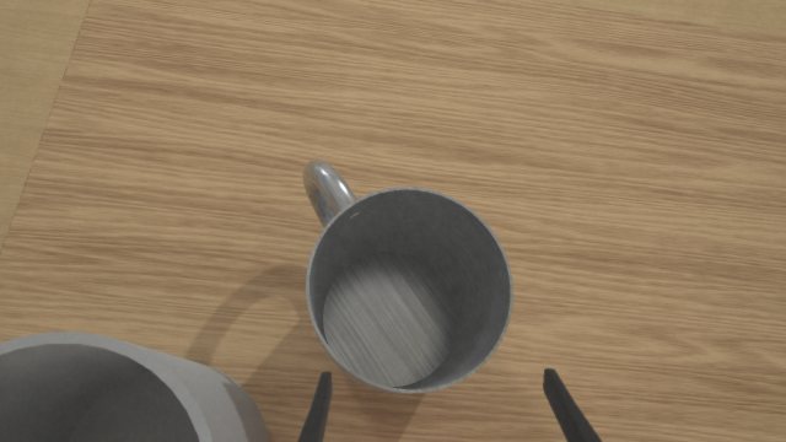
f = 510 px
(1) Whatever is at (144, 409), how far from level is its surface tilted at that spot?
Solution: 0°
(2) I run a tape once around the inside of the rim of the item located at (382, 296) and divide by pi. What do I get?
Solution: 6.8 cm
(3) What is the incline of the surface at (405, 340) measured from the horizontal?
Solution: 0°
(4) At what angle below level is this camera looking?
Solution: 70°
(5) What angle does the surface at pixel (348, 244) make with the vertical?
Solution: 3°
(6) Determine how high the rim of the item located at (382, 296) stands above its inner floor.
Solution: 7.0 cm
